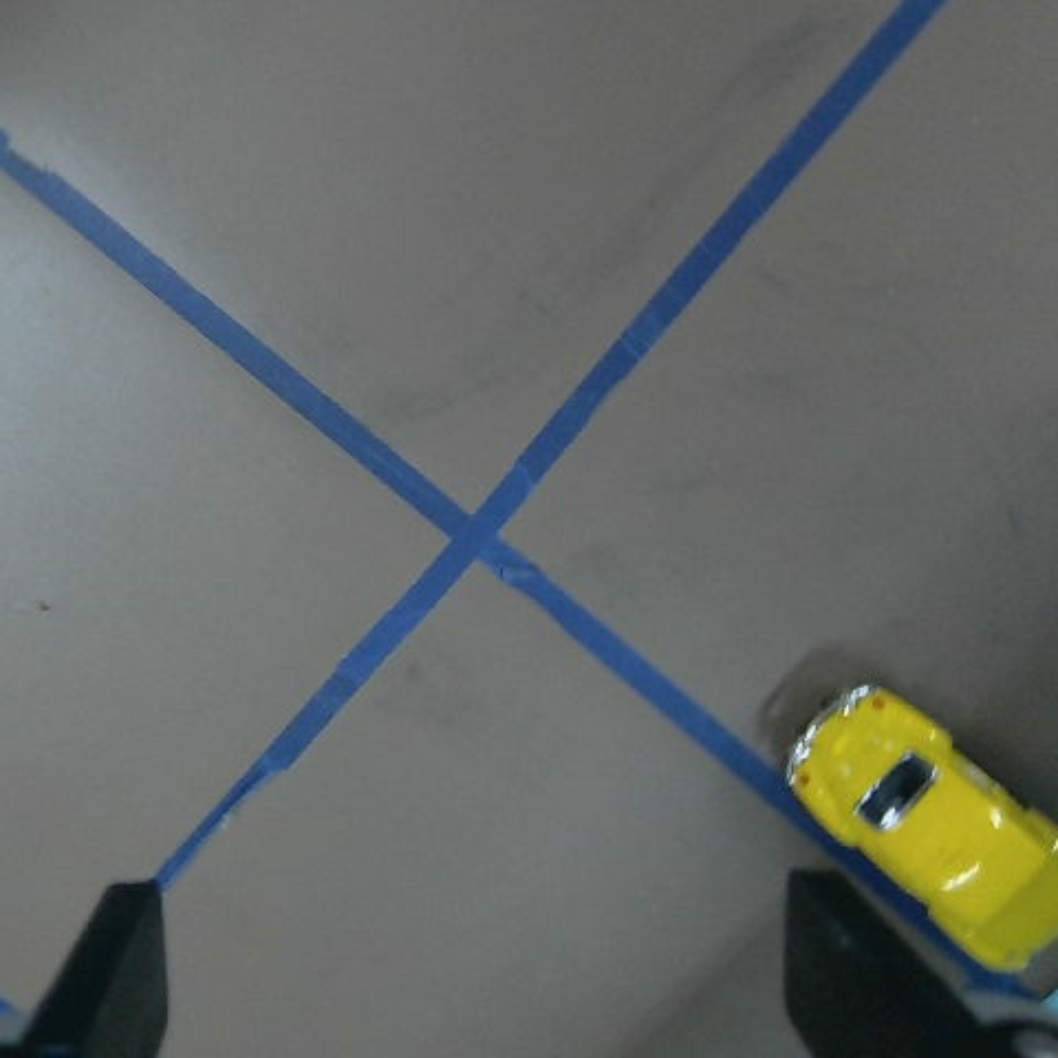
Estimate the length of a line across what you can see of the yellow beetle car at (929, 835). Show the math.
Real size ≈ 4.2 cm
Opposite edges: (892, 878), (982, 775)
Apparent size = √((982 - 892)² + (878 - 775)²) = 137 px
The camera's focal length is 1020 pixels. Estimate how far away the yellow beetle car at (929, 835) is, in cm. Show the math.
Depth = focal length × real size / apparent size = 1020 × 4.2 / 137 = 31.3 cm
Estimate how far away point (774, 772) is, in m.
0.342
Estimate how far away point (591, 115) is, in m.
0.308
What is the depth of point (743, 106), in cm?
30.5
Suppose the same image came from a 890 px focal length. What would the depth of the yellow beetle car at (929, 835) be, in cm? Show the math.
Depth = focal length × real size / apparent size = 890 × 4.2 / 137 = 27.3 cm
